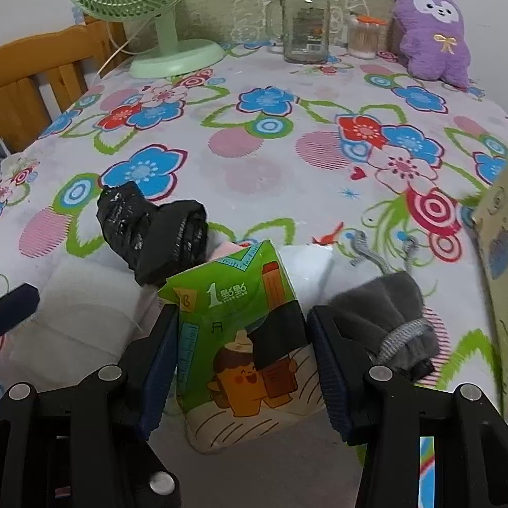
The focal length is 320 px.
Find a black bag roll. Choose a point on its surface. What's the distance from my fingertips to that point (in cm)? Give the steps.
Where the fingertips would meet: pixel (247, 320), depth ~ 12.9 cm
Black bag roll: pixel (156, 236), depth ~ 17.3 cm
Forward = object depth - fingertip depth = 17.3 - 12.9 = 4.4 cm
Right of the fingertips ~ -5.1 cm
Down from the fingertips ~ -3.5 cm
Total distance = sqrt(forward**2 + right**2 + down**2) = sqrt(4.4**2 + (-5.1)**2 + (-3.5)**2) = 7.6 cm
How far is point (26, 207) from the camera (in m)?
0.265
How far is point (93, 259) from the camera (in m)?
0.215
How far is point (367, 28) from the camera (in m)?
0.420
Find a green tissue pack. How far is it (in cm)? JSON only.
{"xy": [243, 333], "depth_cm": 11.2}
